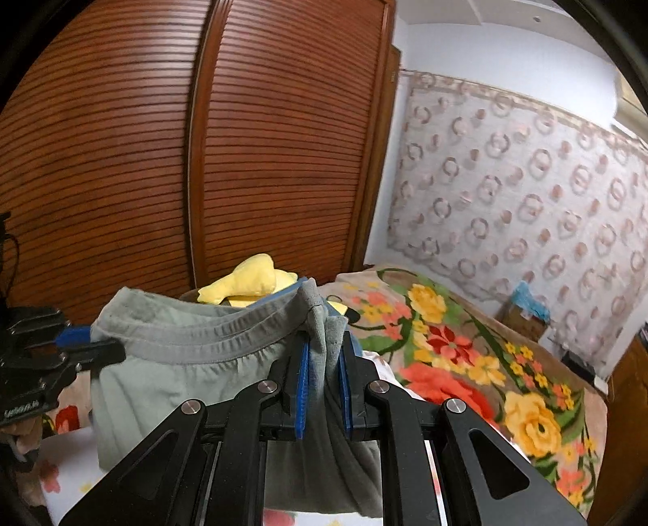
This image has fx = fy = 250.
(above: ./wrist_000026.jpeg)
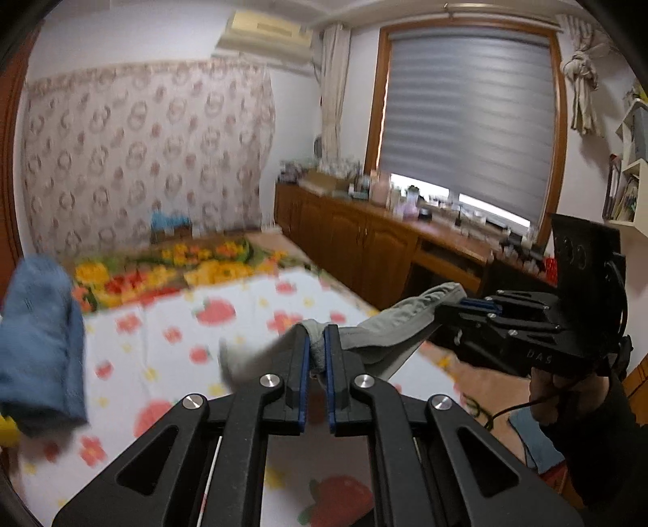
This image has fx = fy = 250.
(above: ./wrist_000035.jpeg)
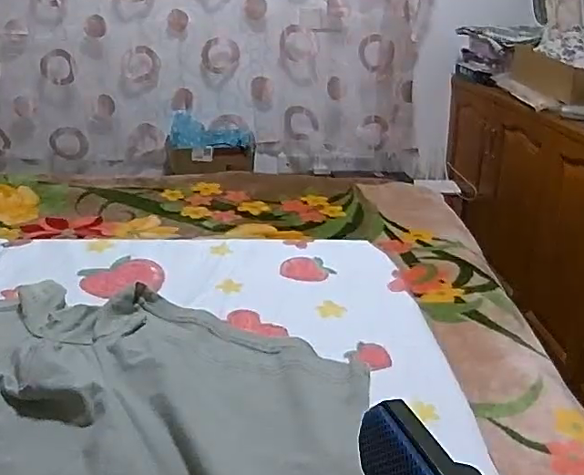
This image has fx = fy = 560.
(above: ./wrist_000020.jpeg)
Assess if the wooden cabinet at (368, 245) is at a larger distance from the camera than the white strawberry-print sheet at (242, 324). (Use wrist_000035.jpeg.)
yes
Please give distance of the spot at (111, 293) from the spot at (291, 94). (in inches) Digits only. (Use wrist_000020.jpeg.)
71.2
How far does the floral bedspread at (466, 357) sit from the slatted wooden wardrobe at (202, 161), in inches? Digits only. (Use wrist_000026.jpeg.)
37.9
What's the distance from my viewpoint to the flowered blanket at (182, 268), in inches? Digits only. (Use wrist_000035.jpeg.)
41.2
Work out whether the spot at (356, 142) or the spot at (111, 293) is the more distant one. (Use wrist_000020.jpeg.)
spot at (356, 142)
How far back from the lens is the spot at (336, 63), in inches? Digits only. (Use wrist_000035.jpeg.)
64.2
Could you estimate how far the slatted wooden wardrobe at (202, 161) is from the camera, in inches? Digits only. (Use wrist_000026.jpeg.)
22.0
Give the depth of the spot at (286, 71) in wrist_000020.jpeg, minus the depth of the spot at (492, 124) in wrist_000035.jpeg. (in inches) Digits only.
37.9
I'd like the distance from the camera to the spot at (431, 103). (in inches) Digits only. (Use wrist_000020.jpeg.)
84.3
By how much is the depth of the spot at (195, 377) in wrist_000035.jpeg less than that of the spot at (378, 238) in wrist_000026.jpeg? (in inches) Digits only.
69.0
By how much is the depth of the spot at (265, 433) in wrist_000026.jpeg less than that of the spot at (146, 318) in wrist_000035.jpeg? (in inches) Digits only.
12.1
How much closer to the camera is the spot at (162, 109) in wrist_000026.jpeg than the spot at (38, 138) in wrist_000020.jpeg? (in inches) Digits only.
64.5
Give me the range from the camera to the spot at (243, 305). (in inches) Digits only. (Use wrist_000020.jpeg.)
15.0
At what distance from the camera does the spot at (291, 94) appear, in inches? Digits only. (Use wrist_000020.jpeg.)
82.5
